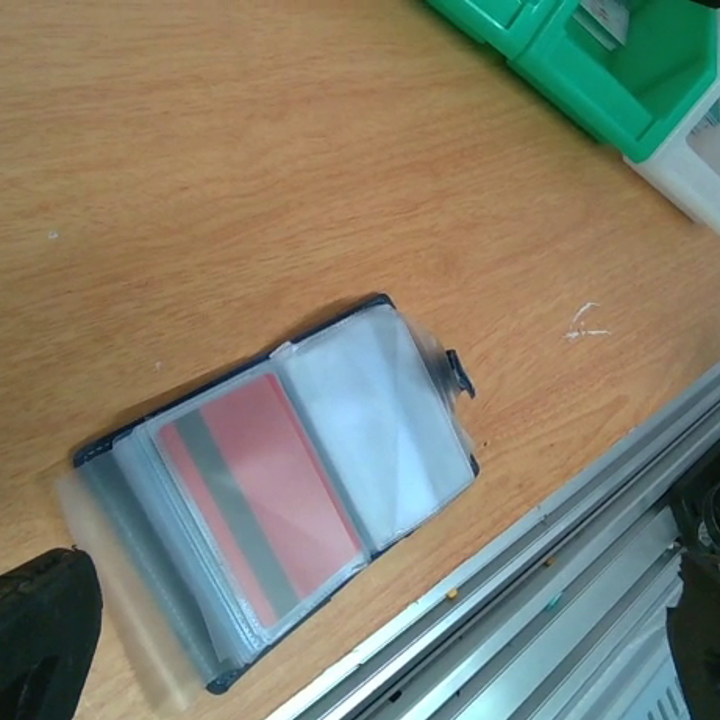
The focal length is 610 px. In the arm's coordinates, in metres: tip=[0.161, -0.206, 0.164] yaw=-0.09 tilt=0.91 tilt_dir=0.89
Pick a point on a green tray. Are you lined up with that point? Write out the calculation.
Green tray: at (642, 100)
Going straight down, the gripper lands at: (142, 555)
Error right in the image: about 0.290 m
Error up in the image: about 0.297 m
Image right, in the arm's axes = (cos(yaw), sin(yaw)) = (cos(-0.09), sin(-0.09)) = (0.996, -0.090)
Image up, in the arm's axes = (-sin(yaw), cos(yaw)) = (0.090, 0.996)
Move = error right * image right + error up * image up = 0.290 * (0.996, -0.090) + 0.297 * (0.090, 0.996) = (0.316, 0.270) m
Target = tip + move = (0.161, -0.206) + (0.316, 0.270) = (0.477, 0.064) m
Distance to move = sqrt(0.316^2 + 0.270^2) = 0.416 m
Lined up (within 0.02 m)? 0.416 >= 0.02, so no
